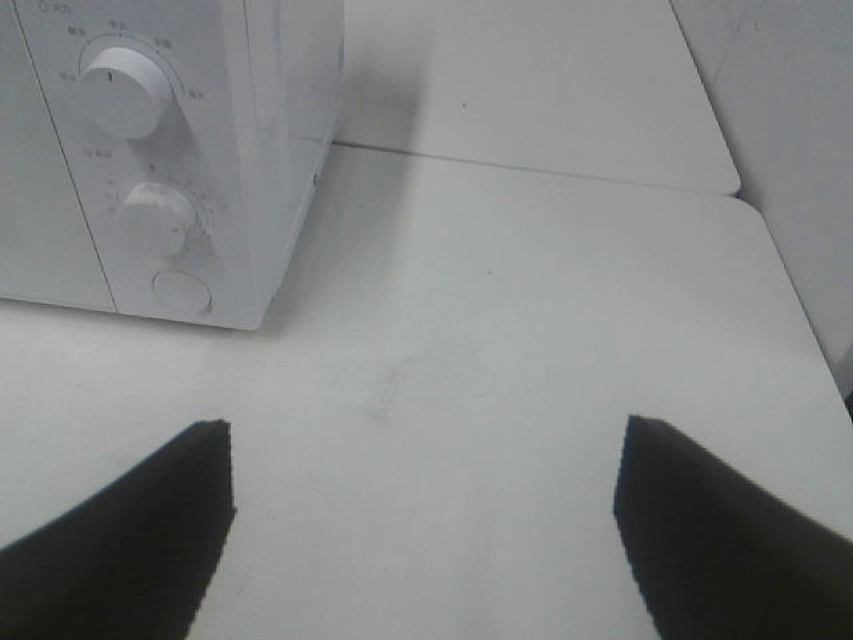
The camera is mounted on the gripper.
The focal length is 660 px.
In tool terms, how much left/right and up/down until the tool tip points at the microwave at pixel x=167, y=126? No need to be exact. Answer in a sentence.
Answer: The offset is 12 centimeters left and 3 centimeters up.
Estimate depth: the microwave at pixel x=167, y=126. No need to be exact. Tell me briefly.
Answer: Estimated at 33 centimeters.
